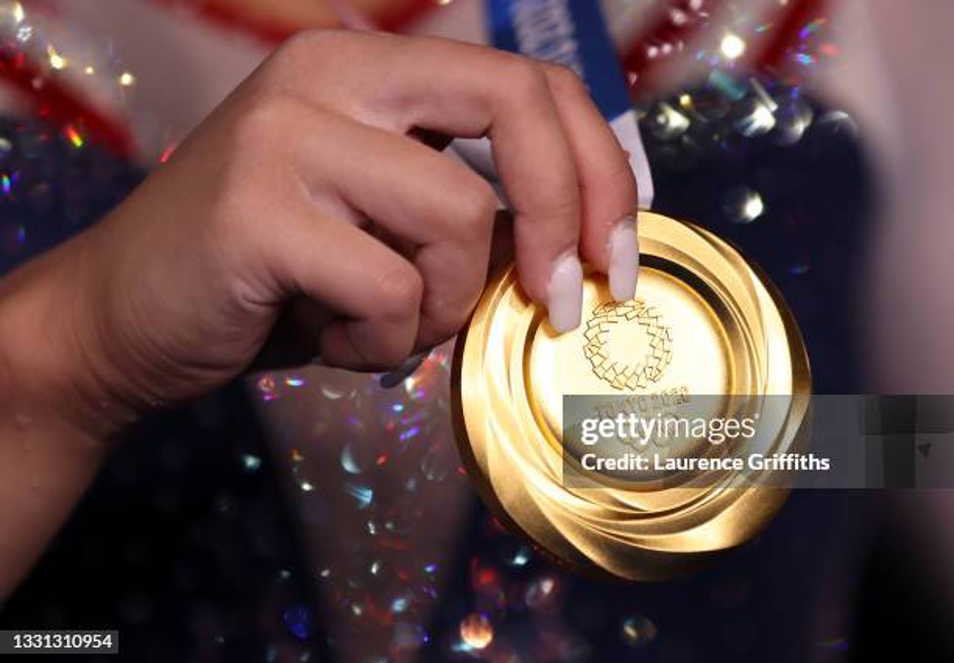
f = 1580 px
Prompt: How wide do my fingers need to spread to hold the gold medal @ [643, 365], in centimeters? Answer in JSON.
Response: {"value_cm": 8.2}

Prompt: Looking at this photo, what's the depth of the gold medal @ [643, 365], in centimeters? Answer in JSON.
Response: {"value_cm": 36.8}

